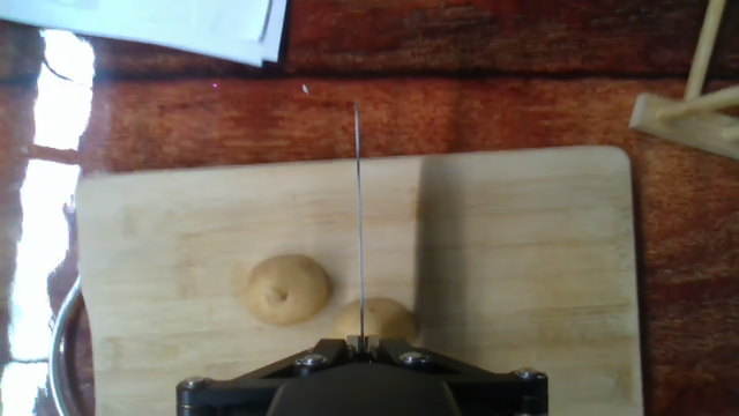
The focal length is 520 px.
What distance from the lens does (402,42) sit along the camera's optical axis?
33.5 centimetres

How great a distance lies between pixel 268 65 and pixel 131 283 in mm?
158

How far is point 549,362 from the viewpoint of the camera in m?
0.316

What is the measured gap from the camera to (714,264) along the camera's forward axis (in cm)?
33.6

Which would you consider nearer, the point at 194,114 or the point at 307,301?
the point at 307,301

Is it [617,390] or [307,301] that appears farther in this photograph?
[617,390]

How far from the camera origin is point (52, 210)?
0.329 metres

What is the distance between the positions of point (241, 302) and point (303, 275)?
0.158 ft

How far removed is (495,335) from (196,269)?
184 mm

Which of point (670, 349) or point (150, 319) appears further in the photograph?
point (670, 349)

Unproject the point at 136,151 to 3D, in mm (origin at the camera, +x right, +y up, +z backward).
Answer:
(-149, 32, -330)

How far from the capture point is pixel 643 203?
33.6 centimetres

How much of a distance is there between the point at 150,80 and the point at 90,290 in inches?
5.27

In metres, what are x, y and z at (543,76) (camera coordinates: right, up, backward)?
(0.109, 0.081, -0.336)

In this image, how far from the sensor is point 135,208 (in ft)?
1.026

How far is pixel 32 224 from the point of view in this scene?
32.8cm

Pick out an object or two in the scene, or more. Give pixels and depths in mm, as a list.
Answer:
- knife (358,208): 314 mm
- wooden cutting board (520,254): 316 mm

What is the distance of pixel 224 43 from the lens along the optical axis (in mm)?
329
